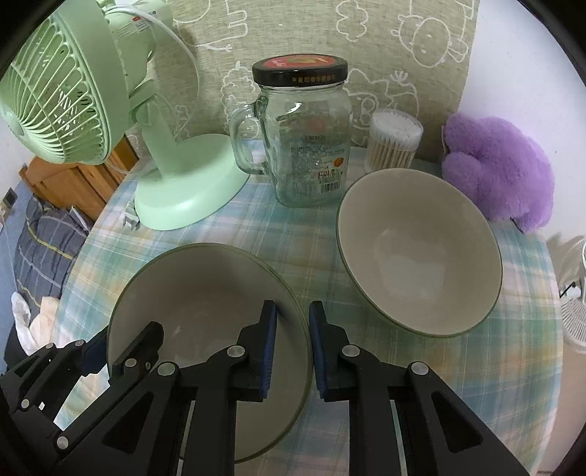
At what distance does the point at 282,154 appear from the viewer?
0.168 metres

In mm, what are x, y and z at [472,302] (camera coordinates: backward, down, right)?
(-108, 33, 117)

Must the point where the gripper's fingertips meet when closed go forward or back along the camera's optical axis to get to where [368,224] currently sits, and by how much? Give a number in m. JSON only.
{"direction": "forward", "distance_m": 0.021}

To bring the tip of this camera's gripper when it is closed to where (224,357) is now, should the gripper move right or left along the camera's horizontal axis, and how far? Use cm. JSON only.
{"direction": "left", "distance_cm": 2.4}

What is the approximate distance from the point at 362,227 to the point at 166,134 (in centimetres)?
22.8

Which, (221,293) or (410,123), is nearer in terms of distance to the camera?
(221,293)

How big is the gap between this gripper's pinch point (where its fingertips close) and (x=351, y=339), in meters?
0.062

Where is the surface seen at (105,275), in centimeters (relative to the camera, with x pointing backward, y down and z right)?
(-20.3, 2.9, -22.3)

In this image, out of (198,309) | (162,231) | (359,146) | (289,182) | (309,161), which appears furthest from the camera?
(359,146)

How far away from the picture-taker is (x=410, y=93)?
7.67 inches

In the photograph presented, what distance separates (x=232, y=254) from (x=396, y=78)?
0.865ft

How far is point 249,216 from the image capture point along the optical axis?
225mm

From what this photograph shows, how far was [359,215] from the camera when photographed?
0.466 feet

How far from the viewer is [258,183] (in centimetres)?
25.0

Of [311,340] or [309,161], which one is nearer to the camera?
[311,340]

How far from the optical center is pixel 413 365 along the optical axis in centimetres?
6.3

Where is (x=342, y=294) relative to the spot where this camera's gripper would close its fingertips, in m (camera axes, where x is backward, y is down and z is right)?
(-0.048, -0.001, 0.040)

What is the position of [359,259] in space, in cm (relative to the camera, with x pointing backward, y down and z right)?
(-12.2, 0.5, 3.8)

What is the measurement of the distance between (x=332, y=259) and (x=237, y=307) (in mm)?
93

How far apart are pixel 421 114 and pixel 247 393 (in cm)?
32.2

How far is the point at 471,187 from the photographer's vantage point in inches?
7.34

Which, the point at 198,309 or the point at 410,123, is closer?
the point at 198,309

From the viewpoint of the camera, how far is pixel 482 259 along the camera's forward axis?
4.65 inches

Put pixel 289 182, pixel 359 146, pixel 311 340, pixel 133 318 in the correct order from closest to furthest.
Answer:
pixel 311 340, pixel 133 318, pixel 289 182, pixel 359 146

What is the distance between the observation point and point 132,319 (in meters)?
0.117

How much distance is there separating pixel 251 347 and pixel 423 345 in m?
0.145

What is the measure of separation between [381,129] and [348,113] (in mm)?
62
